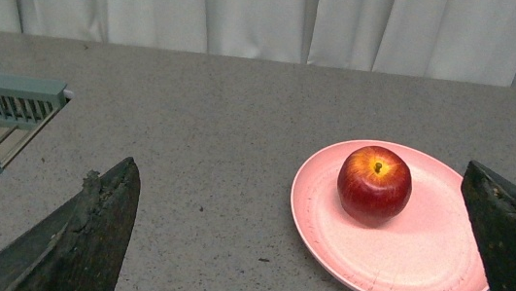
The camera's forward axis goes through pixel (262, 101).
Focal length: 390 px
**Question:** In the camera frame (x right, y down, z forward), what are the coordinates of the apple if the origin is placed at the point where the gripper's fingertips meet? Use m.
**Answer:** (0.106, 0.068, 0.300)

